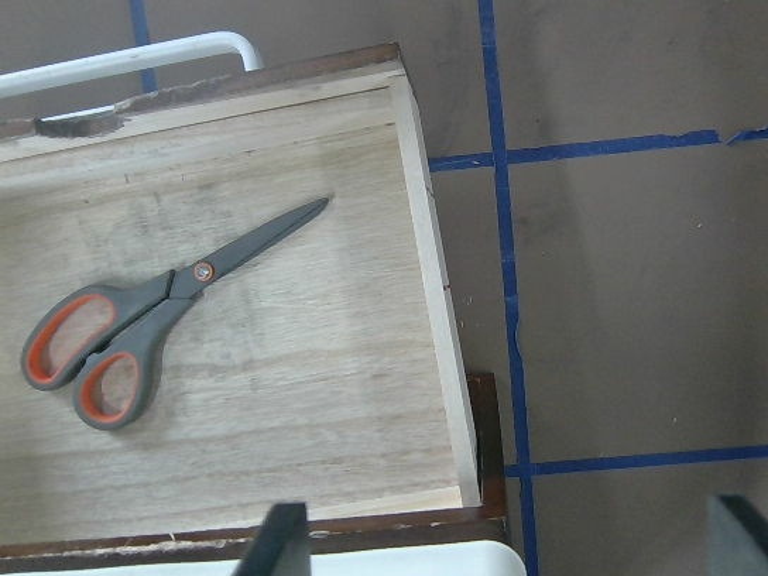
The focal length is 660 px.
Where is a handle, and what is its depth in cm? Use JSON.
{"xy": [127, 305], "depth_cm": 36.8}
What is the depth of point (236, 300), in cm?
37.3
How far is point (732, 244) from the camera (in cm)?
46.6
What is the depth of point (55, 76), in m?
0.343
